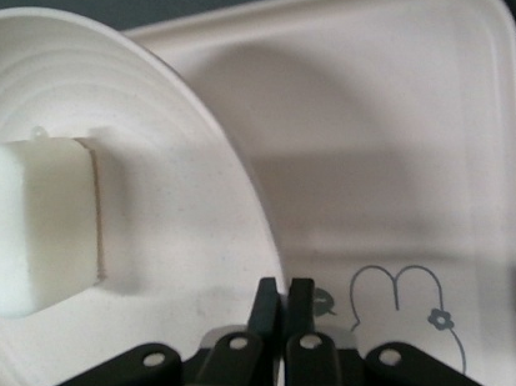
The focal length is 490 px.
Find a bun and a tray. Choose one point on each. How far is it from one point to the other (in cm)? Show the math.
Bun: at (24, 222), depth: about 16.1 cm
Tray: at (430, 129), depth: about 20.1 cm
Gap in the image plane: about 14.9 cm
Depth gap = 20.1 - 16.1 = 4.0 cm
Total distance = sqrt(gap in the image plane^2 + depth gap^2) = sqrt(14.9^2 + 4.0^2) = 15.4 cm
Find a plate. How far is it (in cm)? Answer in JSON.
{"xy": [155, 216], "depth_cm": 18.7}
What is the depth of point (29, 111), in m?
0.189
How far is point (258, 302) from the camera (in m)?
0.144
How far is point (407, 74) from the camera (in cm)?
20.2
